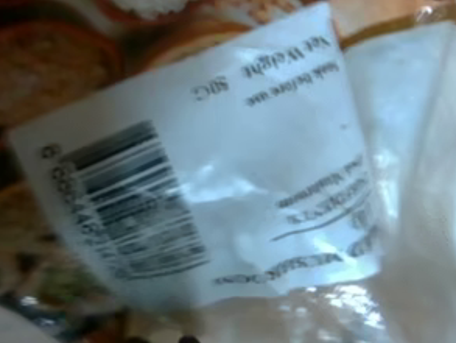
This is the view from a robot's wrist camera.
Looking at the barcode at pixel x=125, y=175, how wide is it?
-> 1.5 centimetres
